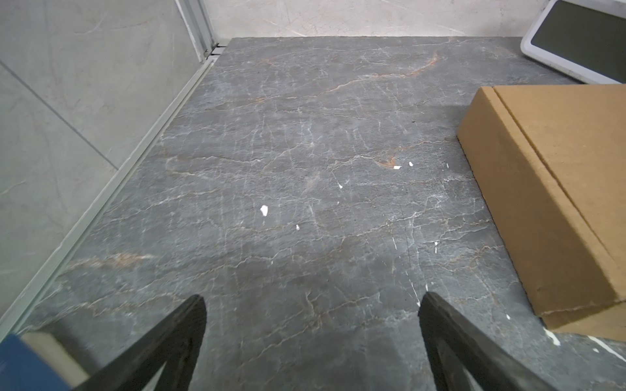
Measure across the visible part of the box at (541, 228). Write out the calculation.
True size ≈ 17.1 cm
Opposite edges: (541, 85), (541, 318)
Size in pixels = 318 − 85 = 233 px
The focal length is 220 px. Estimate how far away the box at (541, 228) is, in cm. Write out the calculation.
Distance = focal length × true size ÷ size in pixels = 220 × 17.1 ÷ 233 = 16.1 cm
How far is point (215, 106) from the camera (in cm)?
28.4
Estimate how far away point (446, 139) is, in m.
0.228
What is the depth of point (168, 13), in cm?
35.7
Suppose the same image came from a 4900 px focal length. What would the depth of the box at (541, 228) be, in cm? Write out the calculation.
Distance = focal length × true size ÷ size in pixels = 4900 × 17.1 ÷ 233 = 359.6 cm
